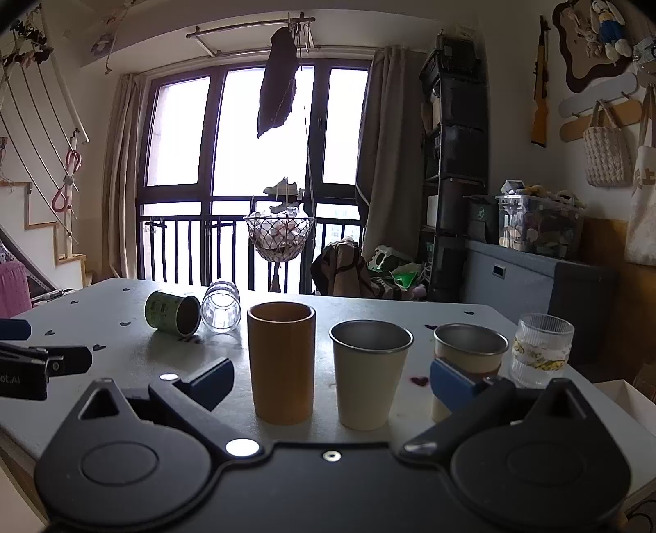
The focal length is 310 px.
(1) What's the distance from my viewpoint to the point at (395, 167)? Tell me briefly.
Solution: The range from the camera to the point at (395, 167) is 183.6 centimeters.
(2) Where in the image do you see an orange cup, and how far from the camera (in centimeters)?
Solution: (281, 363), 27.4 centimeters
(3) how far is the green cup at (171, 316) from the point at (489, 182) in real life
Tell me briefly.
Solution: The point at (489, 182) and the green cup at (171, 316) sit about 150.6 centimeters from each other.
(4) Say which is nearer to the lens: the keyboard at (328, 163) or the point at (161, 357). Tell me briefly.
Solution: This image doesn't seem to have a keyboard in it.
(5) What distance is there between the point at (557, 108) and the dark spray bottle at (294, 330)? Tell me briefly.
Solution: I don't see any dark spray bottle in this image.
